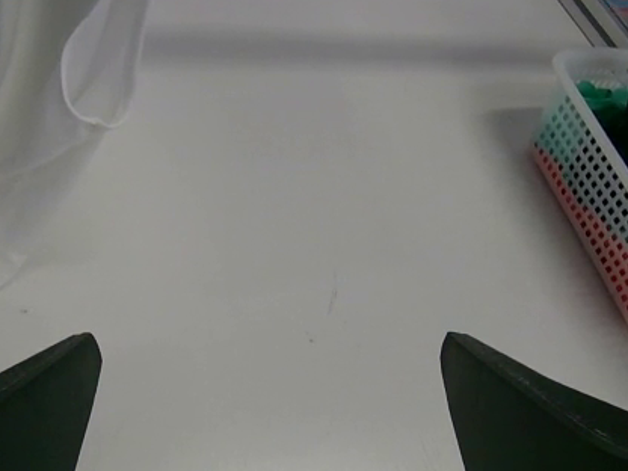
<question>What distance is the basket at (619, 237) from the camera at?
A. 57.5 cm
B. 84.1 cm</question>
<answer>A</answer>
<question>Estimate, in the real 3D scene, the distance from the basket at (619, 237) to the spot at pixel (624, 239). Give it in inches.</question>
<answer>0.2 in.</answer>
